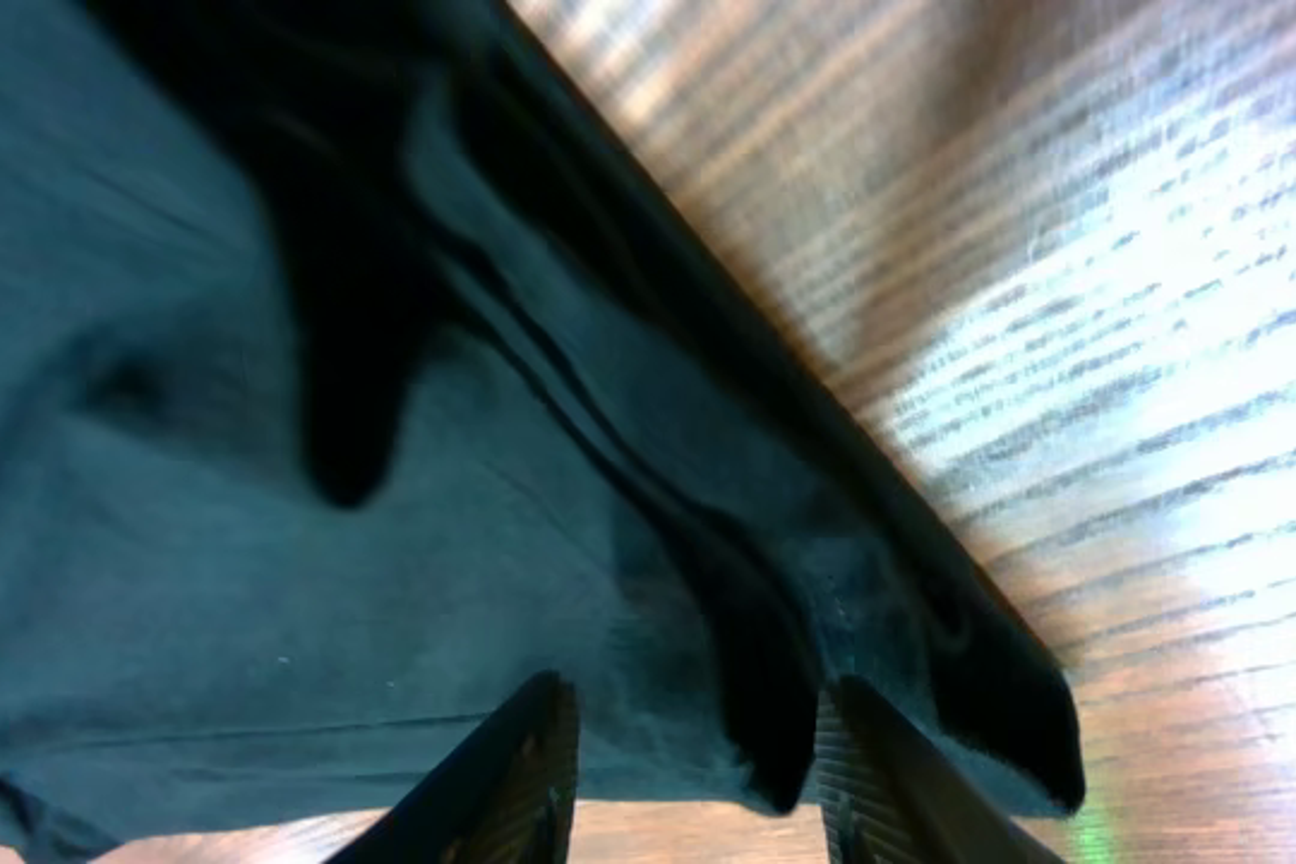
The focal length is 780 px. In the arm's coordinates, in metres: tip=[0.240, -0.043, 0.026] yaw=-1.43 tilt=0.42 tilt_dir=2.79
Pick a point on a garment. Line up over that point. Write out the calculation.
Garment: pixel (394, 445)
Going straight down, the gripper lands at: (736, 524)
Error right in the image ~ -0.055 m
Error up in the image ~ 0.004 m
Image right, in the arm's axes = (cos(yaw), sin(yaw)) = (cos(-1.43), sin(-1.43)) = (0.140, -0.990)
Image up, in the arm's axes = (-sin(yaw), cos(yaw)) = (0.990, 0.140)
Move = error right * image right + error up * image up = -0.055 * (0.140, -0.990) + 0.004 * (0.990, 0.140) = (-0.004, 0.055) m
Target = tip + move = (0.240, -0.043) + (-0.004, 0.055) = (0.236, 0.012) m
Distance to move = sqrt((-0.004)**2 + 0.055**2) = 0.055 m
Lined up already (within 0.02 m)? 0.055 >= 0.02, so no
